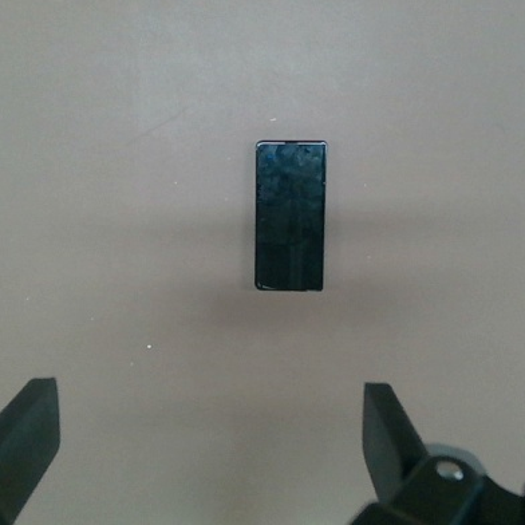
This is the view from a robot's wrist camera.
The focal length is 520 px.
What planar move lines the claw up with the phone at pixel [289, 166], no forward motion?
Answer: 2.2 inches right and 2.2 inches up, then it's aligned.
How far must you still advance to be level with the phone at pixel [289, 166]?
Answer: Approx. 14.7 inches.
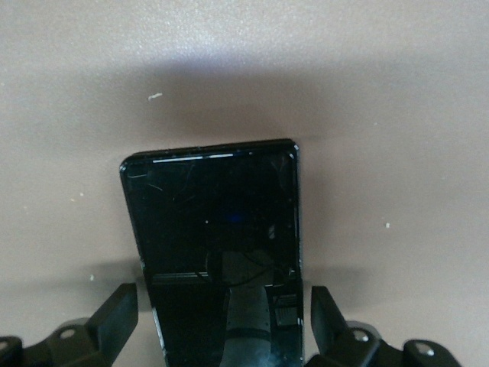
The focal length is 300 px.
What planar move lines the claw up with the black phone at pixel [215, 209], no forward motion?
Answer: 0.1 inches left and 2.1 inches up, then it's aligned.
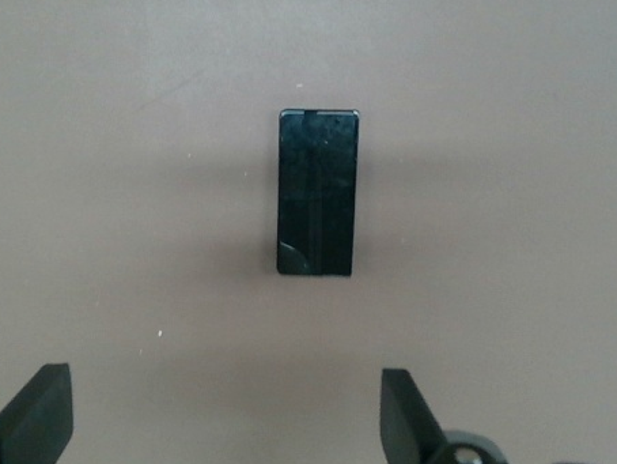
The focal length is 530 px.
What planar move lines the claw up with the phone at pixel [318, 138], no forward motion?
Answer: 2.4 inches right and 2.7 inches up, then it's aligned.
